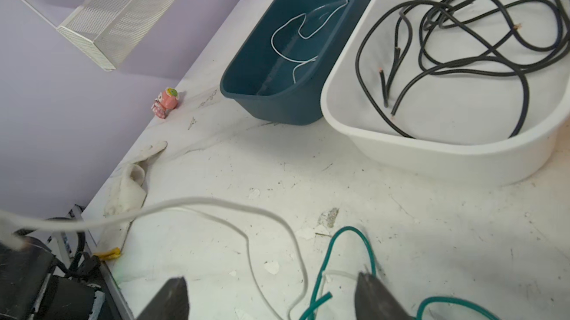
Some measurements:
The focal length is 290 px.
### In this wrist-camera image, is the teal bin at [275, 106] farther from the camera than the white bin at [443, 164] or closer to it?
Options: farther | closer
farther

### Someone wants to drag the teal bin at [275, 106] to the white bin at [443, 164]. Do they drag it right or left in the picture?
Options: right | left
right

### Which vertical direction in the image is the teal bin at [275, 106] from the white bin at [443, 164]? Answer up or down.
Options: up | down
up

